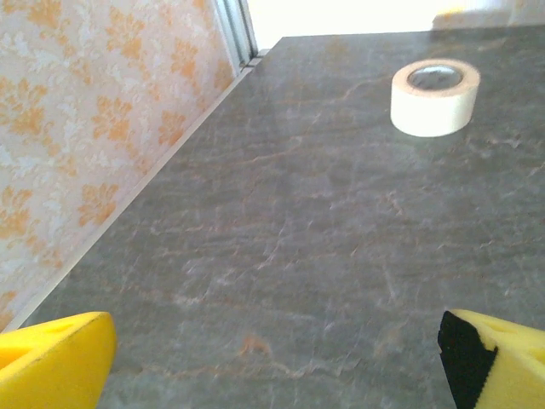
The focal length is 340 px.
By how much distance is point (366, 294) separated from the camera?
0.201 meters

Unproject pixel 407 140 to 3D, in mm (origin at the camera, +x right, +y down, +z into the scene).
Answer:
(119, -56, 286)

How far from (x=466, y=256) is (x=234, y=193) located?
0.581 feet

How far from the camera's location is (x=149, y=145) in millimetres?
415

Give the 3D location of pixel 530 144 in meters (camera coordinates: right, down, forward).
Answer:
(0.200, -0.046, 0.253)

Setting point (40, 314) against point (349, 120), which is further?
point (349, 120)

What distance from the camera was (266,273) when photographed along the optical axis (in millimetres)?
227

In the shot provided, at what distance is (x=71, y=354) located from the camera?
0.255 feet

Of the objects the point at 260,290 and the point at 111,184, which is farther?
the point at 111,184

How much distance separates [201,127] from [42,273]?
218 mm

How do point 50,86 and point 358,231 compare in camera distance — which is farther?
point 50,86

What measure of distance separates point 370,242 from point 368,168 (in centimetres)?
7.5

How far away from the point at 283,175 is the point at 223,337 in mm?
143

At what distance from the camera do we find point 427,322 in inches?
7.18

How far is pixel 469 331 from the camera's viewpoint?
7.9 cm

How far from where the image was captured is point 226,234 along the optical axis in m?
0.258

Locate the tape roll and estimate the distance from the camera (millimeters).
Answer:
(435, 96), 262 millimeters

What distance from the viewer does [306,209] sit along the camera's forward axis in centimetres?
25.9
